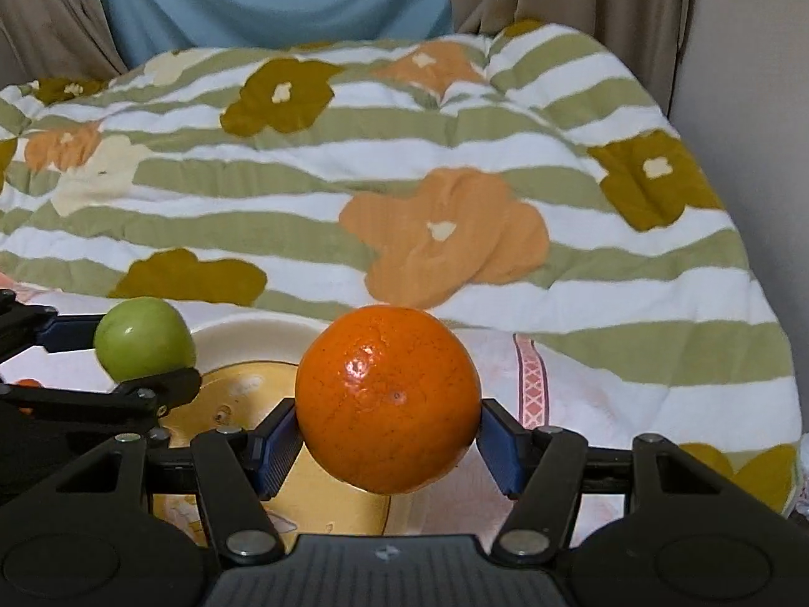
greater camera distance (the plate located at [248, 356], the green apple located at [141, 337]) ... plate
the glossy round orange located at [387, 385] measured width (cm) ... 5.3
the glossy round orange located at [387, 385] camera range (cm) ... 11.8
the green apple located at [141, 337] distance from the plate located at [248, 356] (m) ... 0.094
